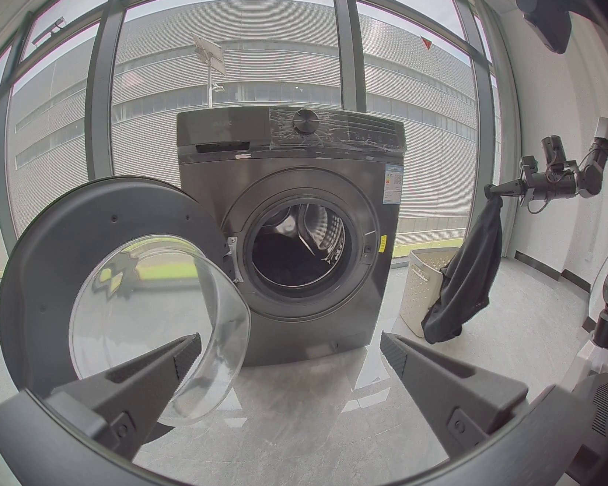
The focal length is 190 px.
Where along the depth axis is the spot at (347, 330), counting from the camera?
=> Approximately 0.671 m.
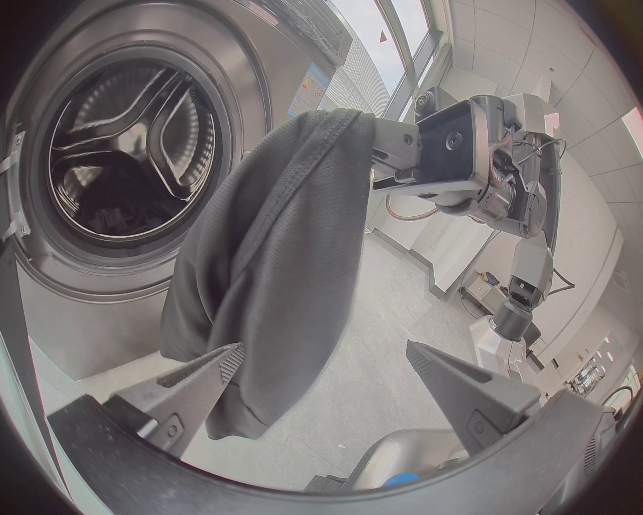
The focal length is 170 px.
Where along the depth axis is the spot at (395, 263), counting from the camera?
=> Approximately 1.776 m.
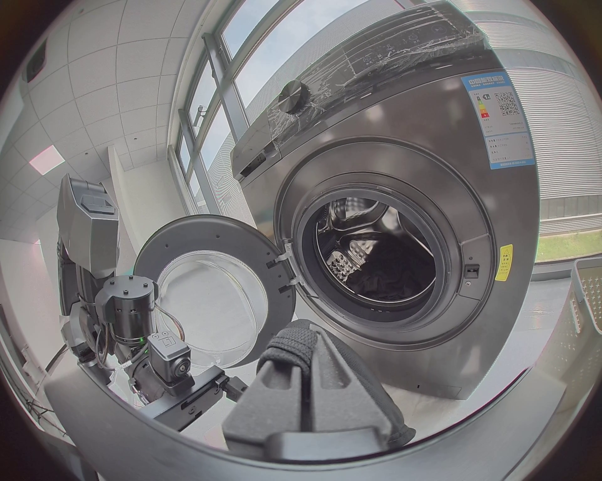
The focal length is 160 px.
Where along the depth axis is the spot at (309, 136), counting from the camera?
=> Approximately 0.242 m.
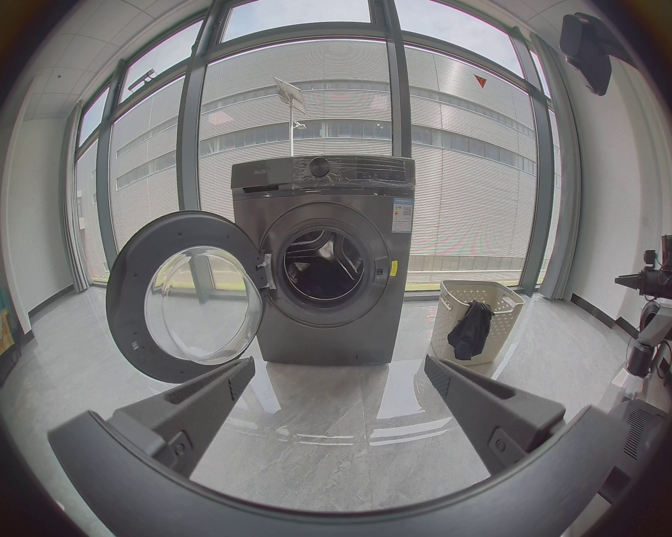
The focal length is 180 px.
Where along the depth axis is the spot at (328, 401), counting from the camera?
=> Approximately 0.608 m.
